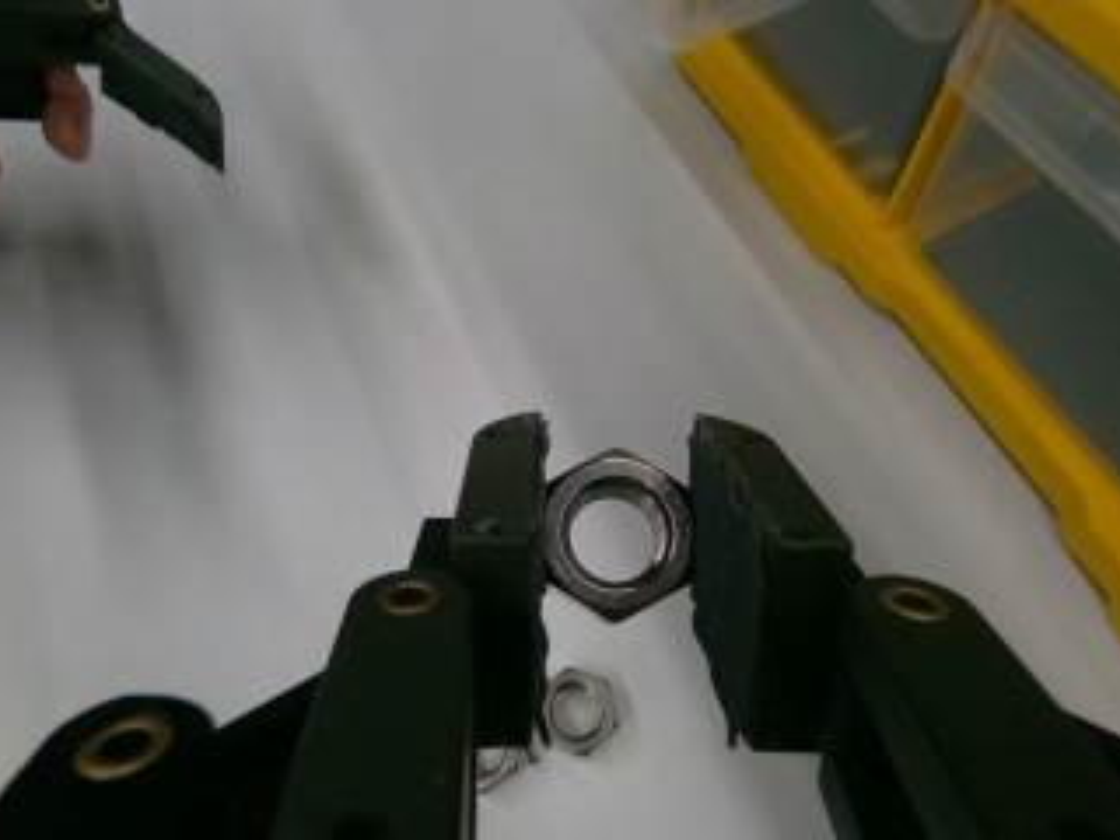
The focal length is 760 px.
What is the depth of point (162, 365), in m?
0.279
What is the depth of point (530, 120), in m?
0.319
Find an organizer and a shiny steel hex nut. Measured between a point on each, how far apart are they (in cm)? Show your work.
Organizer: pixel (988, 166), depth ~ 20.4 cm
Shiny steel hex nut: pixel (575, 680), depth ~ 20.9 cm
Offset across the image ~ 17.9 cm
Depth offset = 20.9 - 20.4 = 0.5 cm
Distance = sqrt(offset across the image**2 + depth offset**2) = sqrt(17.9**2 + 0.5**2) = 17.9 cm
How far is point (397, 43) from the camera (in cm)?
34.6
